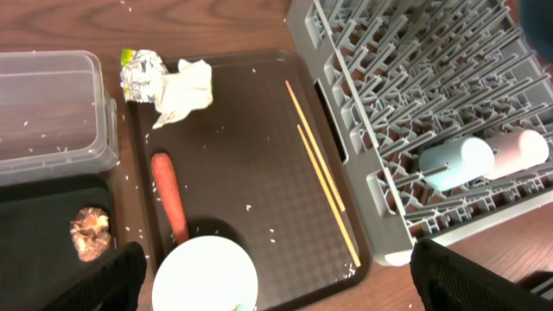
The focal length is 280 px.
**Choose left or right: which side of the white bowl at [206, 276] is the hand on in the photo?
[A] left [B] right**
[B]

**To open up space between the gripper and the carrot, which way should the gripper move sideways?
[A] left [B] right**
[B]

**If the carrot were slid to the white bowl at [206, 276], which way would it move in the image, down or up?
[A] down [B] up**
[A]

